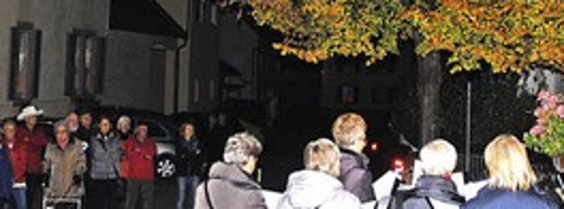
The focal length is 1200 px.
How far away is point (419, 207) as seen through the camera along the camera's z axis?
24.2ft

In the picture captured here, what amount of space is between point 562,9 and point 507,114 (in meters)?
5.08

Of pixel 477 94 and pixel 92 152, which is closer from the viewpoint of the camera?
pixel 92 152

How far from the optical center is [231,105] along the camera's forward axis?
4338 cm

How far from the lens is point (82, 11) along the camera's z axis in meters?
32.7

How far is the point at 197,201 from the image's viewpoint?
317 inches

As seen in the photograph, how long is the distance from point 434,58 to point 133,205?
907cm

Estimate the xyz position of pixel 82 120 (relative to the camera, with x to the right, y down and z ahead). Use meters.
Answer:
(-2.86, 0.23, 17.34)

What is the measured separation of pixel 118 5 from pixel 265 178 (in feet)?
38.5

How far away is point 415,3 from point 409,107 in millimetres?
9575

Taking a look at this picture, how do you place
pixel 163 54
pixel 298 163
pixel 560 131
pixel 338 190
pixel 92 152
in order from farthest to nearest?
pixel 163 54 → pixel 298 163 → pixel 92 152 → pixel 560 131 → pixel 338 190

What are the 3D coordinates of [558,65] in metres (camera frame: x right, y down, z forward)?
(5.59, -0.80, 24.17)

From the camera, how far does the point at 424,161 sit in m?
7.44

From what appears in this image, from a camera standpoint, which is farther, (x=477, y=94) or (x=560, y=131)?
(x=477, y=94)

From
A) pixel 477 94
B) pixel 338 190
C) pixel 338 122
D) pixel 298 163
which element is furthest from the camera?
pixel 298 163

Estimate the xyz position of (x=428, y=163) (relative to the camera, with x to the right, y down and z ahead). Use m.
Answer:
(0.90, 0.36, 7.39)

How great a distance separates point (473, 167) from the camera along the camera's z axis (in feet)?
69.0

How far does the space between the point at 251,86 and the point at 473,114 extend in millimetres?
34844

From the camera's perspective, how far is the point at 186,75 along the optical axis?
145 ft

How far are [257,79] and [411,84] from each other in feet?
105

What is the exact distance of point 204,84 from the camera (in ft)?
158

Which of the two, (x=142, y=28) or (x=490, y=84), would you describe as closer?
(x=490, y=84)

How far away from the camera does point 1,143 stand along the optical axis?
611 inches
